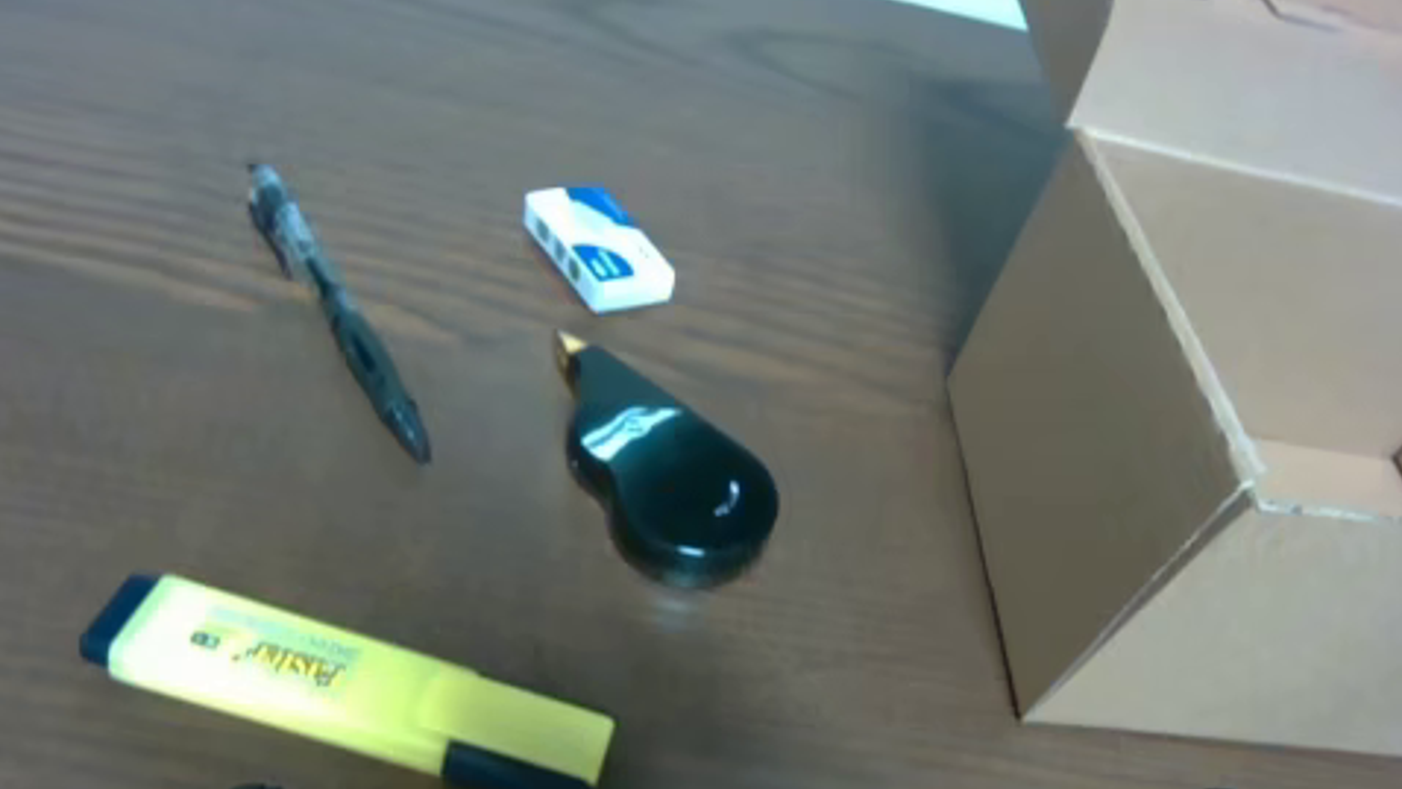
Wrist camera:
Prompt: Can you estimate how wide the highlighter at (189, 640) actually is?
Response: 2.4 cm

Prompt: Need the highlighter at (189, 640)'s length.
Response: 11.5 cm

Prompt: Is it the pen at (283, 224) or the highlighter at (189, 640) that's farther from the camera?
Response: the pen

